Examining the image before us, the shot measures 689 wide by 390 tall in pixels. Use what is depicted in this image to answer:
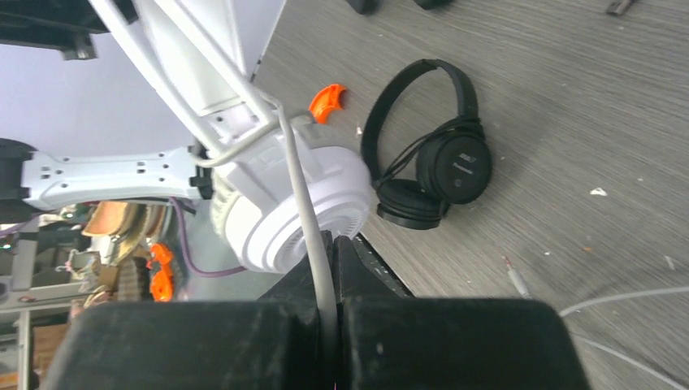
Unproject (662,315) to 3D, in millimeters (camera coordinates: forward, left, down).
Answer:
(246, -227, 82)

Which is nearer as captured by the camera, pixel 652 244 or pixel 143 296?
pixel 652 244

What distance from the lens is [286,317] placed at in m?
0.04

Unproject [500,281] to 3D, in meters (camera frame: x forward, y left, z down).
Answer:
(0.326, -0.150, 0.077)

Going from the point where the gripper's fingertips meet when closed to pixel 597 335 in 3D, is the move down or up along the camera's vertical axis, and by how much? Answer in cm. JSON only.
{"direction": "down", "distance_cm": 8.8}

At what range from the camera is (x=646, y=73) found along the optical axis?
263 millimetres

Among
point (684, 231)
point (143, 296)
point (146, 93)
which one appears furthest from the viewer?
point (143, 296)

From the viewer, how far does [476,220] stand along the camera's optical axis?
348 millimetres

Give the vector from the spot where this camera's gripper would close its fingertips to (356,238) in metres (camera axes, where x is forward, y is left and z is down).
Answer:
(0.310, -0.024, 0.033)

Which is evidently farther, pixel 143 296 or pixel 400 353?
pixel 143 296

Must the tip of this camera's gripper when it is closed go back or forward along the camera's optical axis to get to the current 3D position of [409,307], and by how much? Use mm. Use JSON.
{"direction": "back", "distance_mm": 115}

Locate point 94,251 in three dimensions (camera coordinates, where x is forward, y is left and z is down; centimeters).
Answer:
(128.1, 90.3, 19.2)

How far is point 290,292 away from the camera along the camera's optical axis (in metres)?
0.08

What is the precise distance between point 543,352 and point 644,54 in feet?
1.11

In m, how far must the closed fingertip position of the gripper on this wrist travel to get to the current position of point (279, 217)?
0.05

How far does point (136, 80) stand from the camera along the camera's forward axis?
65.9cm

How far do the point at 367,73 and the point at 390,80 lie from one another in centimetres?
4.4

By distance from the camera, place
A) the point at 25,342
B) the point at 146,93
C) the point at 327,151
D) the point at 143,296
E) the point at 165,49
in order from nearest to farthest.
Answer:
1. the point at 165,49
2. the point at 327,151
3. the point at 146,93
4. the point at 143,296
5. the point at 25,342

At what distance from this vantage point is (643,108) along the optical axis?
26.3 centimetres

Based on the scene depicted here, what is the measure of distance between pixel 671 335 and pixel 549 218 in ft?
0.36

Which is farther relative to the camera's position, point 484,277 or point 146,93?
point 146,93

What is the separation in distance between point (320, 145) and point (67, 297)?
4.15 metres

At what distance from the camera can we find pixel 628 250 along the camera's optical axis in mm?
262

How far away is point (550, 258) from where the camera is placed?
299 mm

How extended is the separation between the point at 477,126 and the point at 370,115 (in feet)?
0.48

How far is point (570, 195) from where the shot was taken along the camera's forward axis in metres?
0.29

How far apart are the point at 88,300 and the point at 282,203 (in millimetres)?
3848
